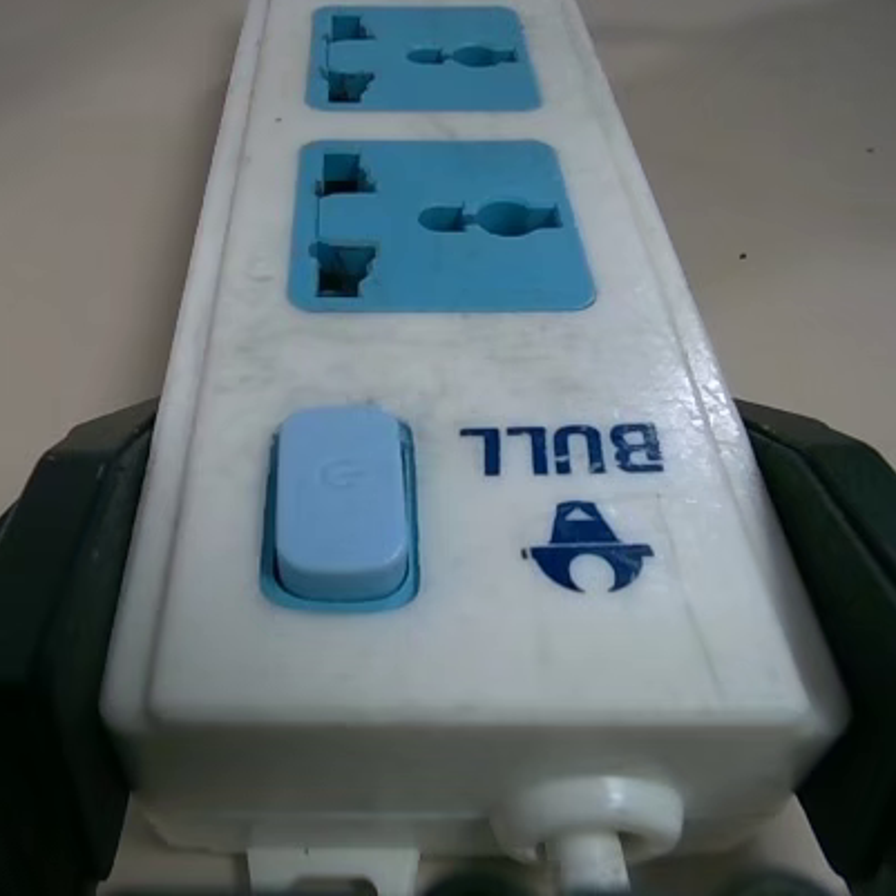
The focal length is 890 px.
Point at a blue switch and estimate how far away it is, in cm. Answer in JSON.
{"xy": [340, 506], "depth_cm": 7.0}
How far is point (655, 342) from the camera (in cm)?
8.8
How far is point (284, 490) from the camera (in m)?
0.071
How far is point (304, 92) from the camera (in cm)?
12.7
